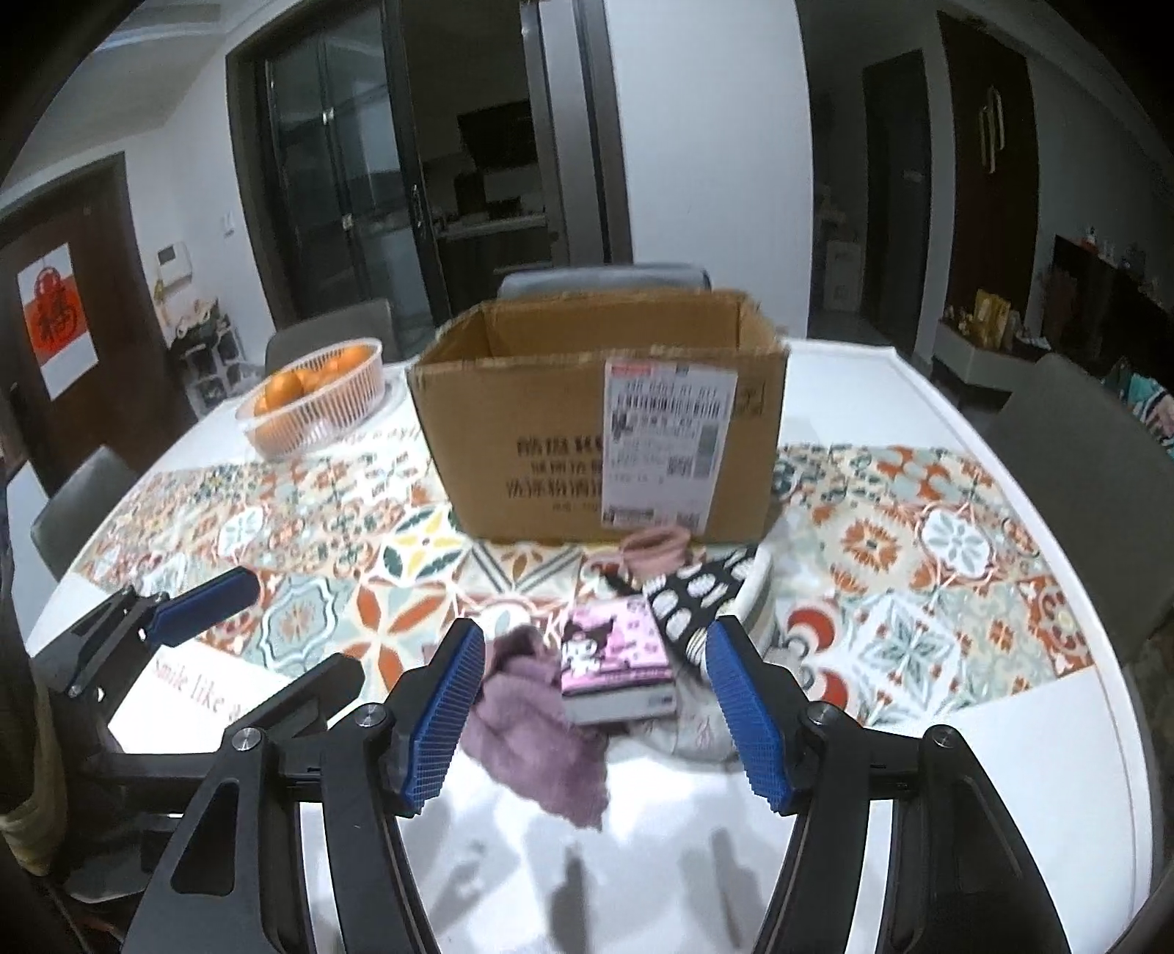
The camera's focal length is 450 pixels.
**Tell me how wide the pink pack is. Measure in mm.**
I'd put it at 51 mm.

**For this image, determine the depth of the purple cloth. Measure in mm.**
I'd estimate 213 mm.

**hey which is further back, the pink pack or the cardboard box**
It would be the cardboard box.

